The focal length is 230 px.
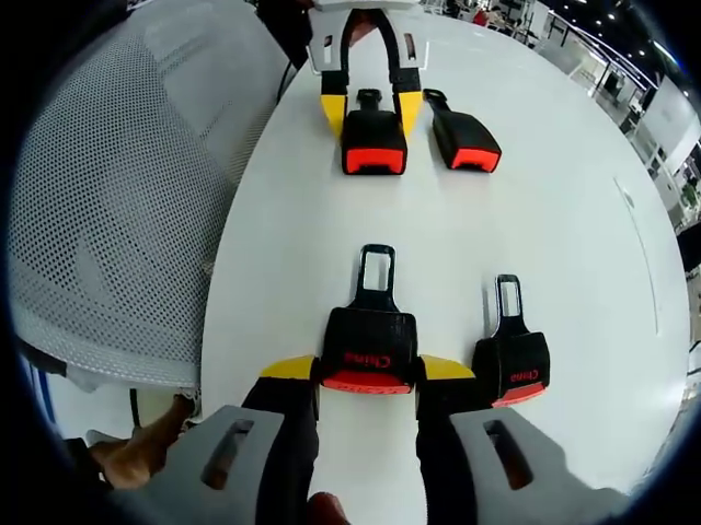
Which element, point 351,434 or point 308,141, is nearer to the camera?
point 351,434

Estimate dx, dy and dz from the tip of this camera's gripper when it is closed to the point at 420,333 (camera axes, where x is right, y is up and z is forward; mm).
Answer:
(33, 18, 8)

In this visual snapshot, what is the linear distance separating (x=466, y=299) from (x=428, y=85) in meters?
0.313

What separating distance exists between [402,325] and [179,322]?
153 millimetres

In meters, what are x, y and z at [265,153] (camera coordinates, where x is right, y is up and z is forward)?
(-0.091, 0.105, 0.194)

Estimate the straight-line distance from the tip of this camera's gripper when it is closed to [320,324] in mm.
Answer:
38

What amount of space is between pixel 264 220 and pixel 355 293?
0.291 ft

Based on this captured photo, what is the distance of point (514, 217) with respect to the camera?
16.9 cm

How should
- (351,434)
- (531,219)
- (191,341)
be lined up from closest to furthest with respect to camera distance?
(351,434), (191,341), (531,219)

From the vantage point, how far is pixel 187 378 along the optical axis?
0.118m

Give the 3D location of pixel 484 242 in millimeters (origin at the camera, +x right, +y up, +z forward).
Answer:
(95, 15, 158)

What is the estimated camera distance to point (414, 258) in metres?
0.152

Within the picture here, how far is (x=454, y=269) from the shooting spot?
0.490ft

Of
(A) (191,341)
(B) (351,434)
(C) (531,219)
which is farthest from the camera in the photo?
(C) (531,219)

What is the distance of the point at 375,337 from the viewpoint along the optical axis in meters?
0.120

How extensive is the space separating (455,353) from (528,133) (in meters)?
0.325

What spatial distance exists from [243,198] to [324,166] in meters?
0.074

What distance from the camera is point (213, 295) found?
139 mm

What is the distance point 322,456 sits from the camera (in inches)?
4.02

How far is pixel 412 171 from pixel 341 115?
0.259 ft

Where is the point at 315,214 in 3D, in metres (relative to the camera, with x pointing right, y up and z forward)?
(-0.032, 0.034, 0.165)

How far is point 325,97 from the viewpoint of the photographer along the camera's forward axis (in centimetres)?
15.7

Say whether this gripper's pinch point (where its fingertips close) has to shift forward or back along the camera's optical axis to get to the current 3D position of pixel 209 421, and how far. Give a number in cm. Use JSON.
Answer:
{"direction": "back", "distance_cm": 7.6}

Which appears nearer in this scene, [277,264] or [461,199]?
[277,264]

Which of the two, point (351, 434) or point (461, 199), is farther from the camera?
point (461, 199)

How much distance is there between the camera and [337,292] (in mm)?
143

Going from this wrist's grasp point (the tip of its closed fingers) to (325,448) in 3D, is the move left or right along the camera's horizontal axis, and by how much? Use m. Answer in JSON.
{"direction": "left", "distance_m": 0.024}
